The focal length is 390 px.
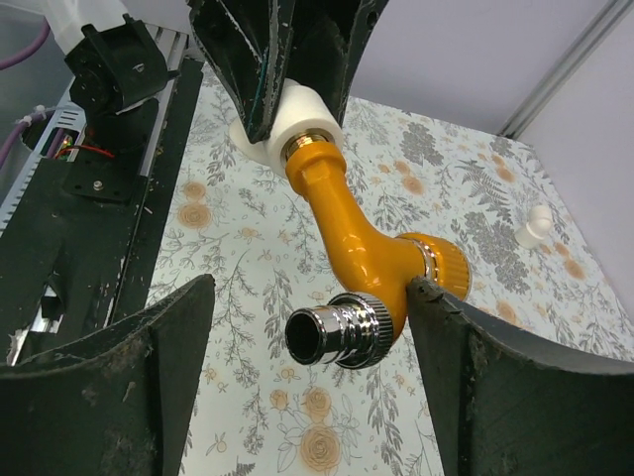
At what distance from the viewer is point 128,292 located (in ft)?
1.276

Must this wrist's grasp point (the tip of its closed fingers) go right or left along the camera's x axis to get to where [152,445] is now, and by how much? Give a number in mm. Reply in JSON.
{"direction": "left", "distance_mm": 37}

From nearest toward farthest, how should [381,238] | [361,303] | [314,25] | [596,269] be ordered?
[361,303], [381,238], [314,25], [596,269]

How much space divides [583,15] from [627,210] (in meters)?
0.371

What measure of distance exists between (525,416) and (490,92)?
90.2cm

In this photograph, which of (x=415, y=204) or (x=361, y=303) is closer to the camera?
(x=361, y=303)

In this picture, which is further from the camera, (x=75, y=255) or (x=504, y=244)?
(x=504, y=244)

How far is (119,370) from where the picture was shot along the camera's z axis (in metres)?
0.076

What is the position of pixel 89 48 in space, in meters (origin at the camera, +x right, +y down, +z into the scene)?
(-0.213, -0.180, 0.362)

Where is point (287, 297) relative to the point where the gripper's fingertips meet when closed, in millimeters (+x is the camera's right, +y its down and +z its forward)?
(-29, 48, 292)

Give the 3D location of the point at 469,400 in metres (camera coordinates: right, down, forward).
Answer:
(0.037, 0.038, 0.092)

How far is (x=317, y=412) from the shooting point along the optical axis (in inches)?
14.81

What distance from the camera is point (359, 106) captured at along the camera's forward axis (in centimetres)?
72.6

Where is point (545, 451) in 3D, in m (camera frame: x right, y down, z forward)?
(0.039, 0.036, 0.066)

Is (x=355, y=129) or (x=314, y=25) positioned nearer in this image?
(x=314, y=25)

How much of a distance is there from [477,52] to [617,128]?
28.4cm

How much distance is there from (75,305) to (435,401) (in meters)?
0.359

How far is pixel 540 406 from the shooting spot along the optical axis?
6.3 cm

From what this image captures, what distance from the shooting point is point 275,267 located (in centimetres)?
46.0

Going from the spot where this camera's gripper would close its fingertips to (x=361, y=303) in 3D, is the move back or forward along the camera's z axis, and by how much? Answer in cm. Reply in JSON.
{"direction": "back", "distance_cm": 3.1}

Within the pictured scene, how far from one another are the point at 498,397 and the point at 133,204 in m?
0.452

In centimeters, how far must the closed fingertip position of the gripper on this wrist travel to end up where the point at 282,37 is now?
11.1

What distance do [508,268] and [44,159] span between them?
2.094ft

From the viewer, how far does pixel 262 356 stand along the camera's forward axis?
391 millimetres

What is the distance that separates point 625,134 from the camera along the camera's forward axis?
25.88 inches

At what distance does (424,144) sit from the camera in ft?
2.362

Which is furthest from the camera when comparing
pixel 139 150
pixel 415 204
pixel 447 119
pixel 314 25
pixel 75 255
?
pixel 447 119
